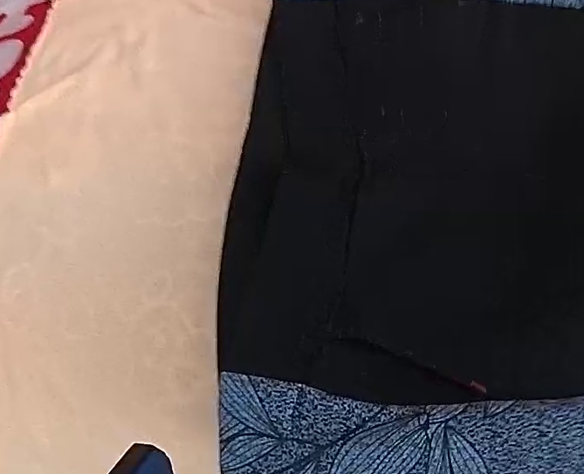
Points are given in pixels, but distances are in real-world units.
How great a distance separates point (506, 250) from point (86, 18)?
388 mm

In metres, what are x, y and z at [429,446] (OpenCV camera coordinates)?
(0.055, 0.086, 0.204)

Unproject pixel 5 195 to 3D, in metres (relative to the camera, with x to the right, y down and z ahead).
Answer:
(-0.214, -0.034, 0.358)

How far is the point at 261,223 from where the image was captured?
257 millimetres

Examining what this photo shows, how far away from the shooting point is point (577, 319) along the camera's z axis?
8.23 inches

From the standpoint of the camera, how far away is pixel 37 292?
0.32 meters

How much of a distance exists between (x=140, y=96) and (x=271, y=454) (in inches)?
9.85

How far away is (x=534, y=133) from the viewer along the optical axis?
9.89 inches

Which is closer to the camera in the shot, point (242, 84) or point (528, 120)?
point (528, 120)

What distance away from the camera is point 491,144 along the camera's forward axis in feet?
0.83

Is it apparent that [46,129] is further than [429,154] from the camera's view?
Yes

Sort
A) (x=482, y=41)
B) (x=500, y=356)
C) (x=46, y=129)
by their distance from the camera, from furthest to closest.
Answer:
1. (x=46, y=129)
2. (x=482, y=41)
3. (x=500, y=356)

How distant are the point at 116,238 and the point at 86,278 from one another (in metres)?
0.03

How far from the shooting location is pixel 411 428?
20.8 centimetres

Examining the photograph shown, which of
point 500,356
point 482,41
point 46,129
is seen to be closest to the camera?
point 500,356

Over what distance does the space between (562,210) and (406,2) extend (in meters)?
0.16

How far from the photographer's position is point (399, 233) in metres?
0.24

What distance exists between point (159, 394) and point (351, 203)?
0.471 feet

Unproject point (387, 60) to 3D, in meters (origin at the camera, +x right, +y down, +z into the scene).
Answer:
(0.050, -0.100, 0.289)

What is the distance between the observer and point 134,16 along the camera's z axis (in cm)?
39.3

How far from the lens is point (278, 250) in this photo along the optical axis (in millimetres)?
248

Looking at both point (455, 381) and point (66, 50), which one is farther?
point (66, 50)

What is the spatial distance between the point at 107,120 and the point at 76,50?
0.332ft
